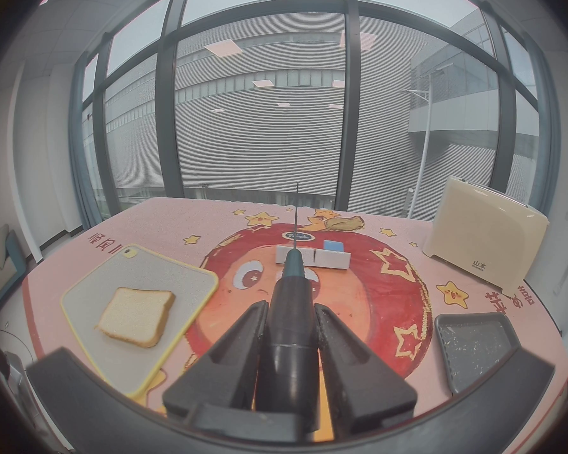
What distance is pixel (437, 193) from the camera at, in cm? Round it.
97 centimeters
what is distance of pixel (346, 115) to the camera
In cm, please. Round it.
83 centimeters
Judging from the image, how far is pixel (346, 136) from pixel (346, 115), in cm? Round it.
13 centimeters
